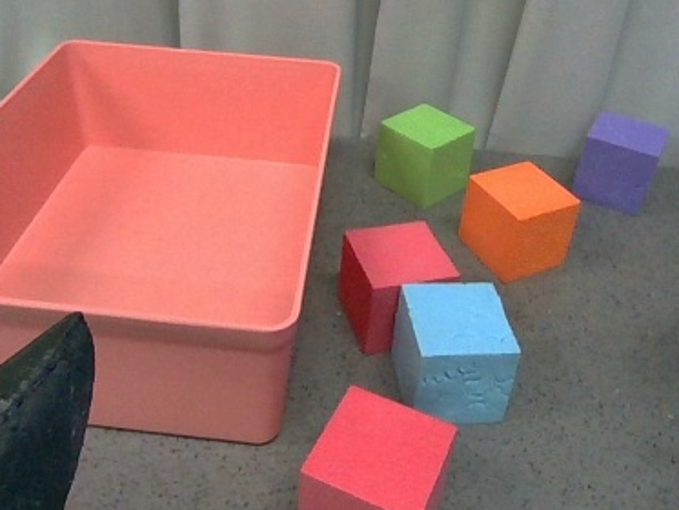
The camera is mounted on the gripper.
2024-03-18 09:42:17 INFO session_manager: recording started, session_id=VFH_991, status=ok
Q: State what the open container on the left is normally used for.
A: It is normally used for holding or storing things.
Q: The red foam cube near (394, 281) — depth? Answer in a sentence.
A: The camera is 18 in from the red foam cube near (394, 281).
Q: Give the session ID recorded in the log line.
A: The session ID is VFH_991.
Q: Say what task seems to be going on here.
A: It looks like a robot or hand-held gripper is picking up or sorting coloured blocks, perhaps into the bin.
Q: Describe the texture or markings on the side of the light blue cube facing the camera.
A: It has small, irregular dents and crease-like marks on it.
Q: Say how far the red foam cube near (394, 281) is from the surface at (319, 392). Tell me briefly.
A: My estimate is 3 in.
